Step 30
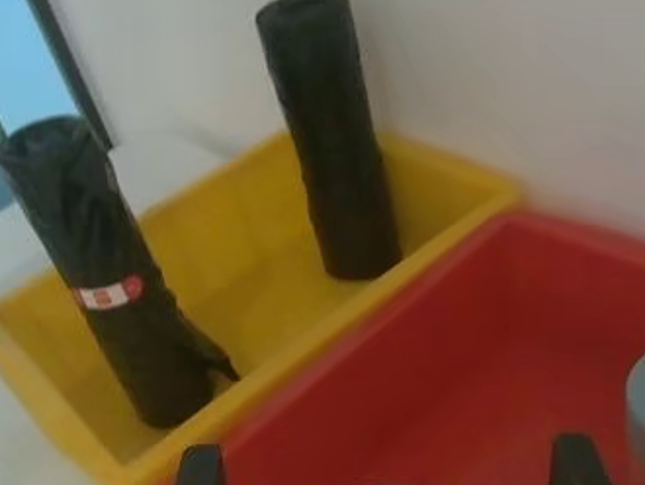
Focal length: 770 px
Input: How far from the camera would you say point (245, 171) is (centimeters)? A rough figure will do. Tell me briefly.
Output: Somewhere near 48 centimetres.
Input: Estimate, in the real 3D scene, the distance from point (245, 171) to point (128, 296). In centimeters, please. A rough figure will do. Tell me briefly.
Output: Best guess: 14 centimetres.
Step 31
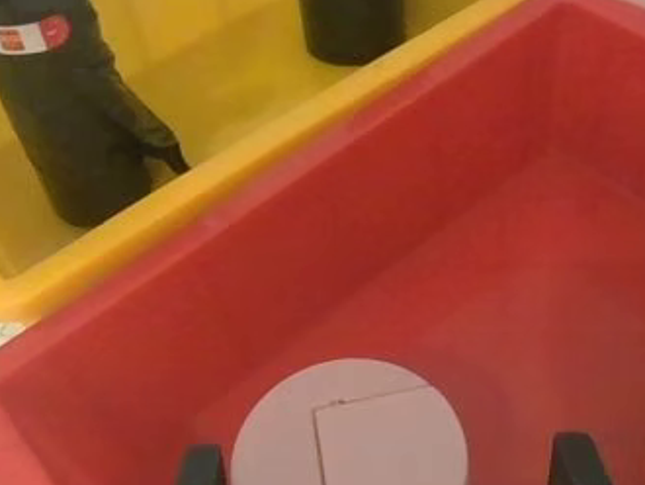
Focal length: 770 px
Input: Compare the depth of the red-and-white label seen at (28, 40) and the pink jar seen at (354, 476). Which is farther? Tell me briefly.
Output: the red-and-white label
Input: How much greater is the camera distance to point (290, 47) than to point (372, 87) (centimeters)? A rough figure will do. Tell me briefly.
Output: Close to 13 centimetres.
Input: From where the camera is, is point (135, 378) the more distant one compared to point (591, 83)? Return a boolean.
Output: false
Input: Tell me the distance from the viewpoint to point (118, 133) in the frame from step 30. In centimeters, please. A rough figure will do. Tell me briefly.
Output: 85 centimetres, roughly.
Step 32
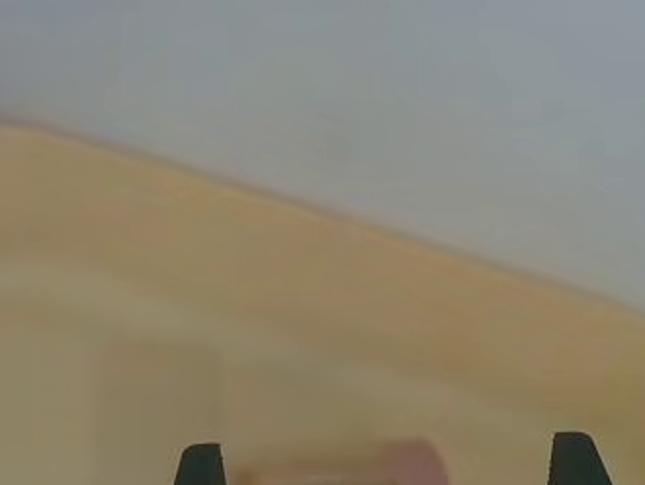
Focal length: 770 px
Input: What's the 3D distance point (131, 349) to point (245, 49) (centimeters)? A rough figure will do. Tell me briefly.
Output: Roughly 14 centimetres.
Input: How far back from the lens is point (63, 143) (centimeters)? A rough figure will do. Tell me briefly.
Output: I'd say 32 centimetres.
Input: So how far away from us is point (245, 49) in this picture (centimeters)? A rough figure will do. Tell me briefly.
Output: About 28 centimetres from the camera.
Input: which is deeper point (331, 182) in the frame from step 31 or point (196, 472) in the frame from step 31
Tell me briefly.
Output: Point (331, 182) in the frame from step 31 is farther.
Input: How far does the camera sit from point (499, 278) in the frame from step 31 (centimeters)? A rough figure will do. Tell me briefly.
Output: 28 centimetres.
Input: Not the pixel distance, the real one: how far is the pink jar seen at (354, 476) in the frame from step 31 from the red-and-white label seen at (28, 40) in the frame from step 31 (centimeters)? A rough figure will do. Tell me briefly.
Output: Roughly 18 centimetres in a straight line.
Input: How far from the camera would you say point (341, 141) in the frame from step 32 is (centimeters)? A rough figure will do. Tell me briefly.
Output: I'd say 29 centimetres.
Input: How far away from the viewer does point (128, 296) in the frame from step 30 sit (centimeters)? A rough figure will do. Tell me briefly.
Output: That's 36 centimetres.
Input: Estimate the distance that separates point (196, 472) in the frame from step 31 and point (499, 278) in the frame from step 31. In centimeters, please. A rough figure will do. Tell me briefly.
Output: Best guess: 15 centimetres.
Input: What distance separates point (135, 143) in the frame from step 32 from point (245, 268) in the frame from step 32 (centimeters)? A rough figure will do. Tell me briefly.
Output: 7 centimetres or so.
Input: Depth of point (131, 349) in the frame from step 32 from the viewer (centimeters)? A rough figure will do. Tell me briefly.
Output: Maybe 34 centimetres.
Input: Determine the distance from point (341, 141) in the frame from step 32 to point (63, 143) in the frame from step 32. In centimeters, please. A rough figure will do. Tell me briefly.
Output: Roughly 11 centimetres in a straight line.
